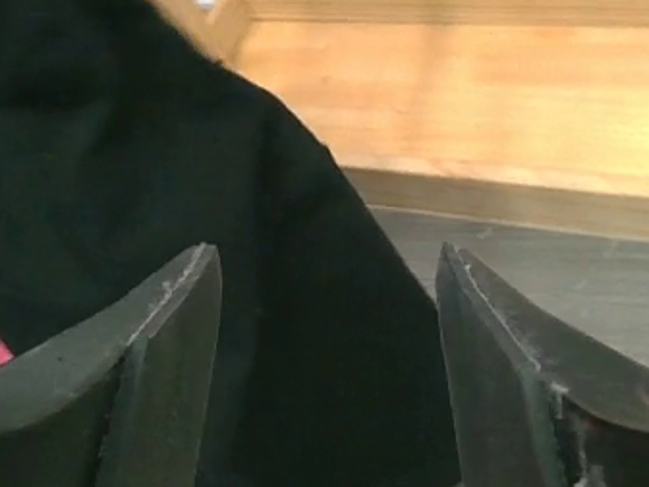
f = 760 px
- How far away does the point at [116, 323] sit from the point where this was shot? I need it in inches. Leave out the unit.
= 4.1
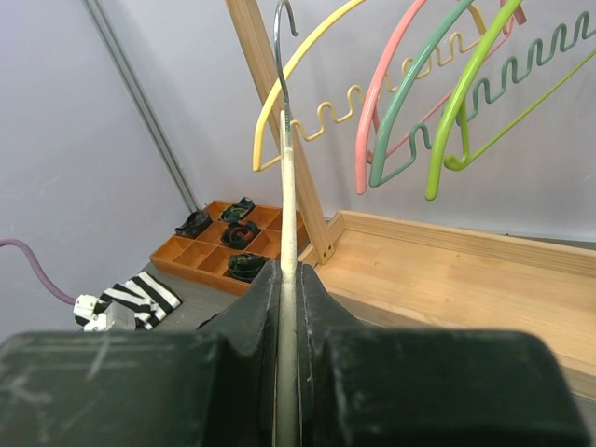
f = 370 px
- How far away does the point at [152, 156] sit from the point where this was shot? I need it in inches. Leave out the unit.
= 40.9
